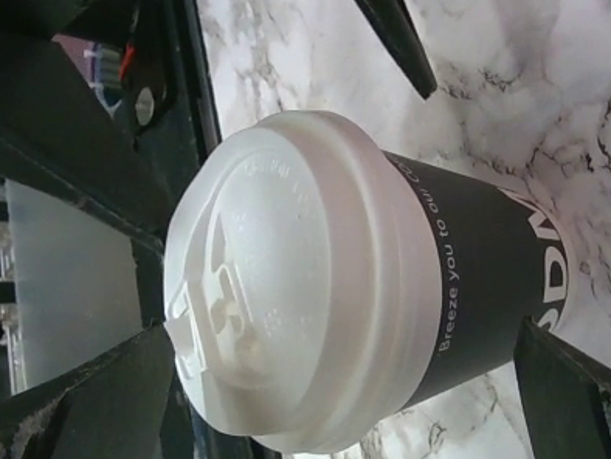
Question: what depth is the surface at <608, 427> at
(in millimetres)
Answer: 88 millimetres

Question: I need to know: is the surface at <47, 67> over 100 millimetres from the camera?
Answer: Yes

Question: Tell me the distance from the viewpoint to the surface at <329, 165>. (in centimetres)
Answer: 13.6 centimetres

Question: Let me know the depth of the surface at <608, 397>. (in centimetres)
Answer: 9.1 centimetres

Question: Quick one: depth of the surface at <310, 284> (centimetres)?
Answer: 13.2 centimetres

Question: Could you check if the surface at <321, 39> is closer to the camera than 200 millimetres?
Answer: No

